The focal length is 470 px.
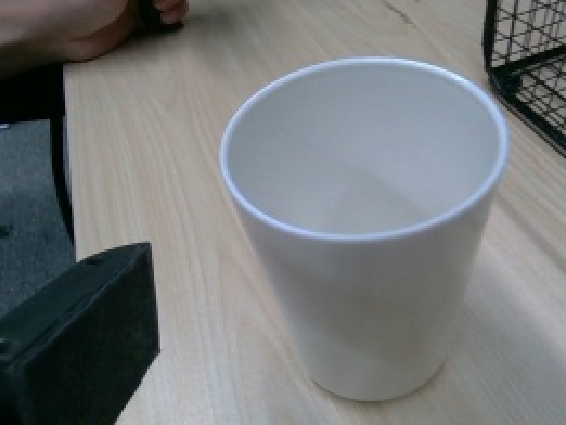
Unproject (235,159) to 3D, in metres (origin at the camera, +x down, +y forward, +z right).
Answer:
(-0.014, 0.129, -0.012)

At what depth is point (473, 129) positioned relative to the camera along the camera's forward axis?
0.127 metres

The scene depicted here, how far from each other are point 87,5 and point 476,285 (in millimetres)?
321

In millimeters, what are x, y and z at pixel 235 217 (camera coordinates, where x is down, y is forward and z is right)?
(3, 250, -24)

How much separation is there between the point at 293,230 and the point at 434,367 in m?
0.098

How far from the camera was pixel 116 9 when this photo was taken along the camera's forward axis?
0.359 metres

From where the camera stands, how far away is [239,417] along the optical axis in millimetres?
178

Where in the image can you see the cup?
(365, 226)

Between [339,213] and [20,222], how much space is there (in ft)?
4.465

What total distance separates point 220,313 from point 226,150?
0.106m

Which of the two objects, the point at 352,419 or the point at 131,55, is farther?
the point at 131,55

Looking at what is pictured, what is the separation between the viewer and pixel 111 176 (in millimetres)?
289

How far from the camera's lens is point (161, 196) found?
0.271 m

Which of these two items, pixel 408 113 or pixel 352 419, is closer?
pixel 408 113

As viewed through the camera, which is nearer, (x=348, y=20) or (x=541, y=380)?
(x=541, y=380)

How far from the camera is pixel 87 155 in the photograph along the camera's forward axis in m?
0.307

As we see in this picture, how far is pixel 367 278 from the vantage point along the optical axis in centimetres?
10.8

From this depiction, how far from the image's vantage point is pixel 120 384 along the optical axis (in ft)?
0.264
